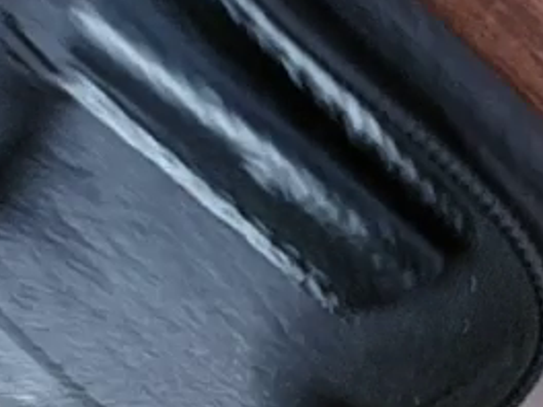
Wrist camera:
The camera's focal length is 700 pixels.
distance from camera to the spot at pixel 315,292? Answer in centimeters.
Its depth is about 10.8 centimeters.
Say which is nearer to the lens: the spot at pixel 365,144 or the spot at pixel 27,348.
The spot at pixel 365,144 is closest.
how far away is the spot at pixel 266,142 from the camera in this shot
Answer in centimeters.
The depth is 9.9 centimeters.
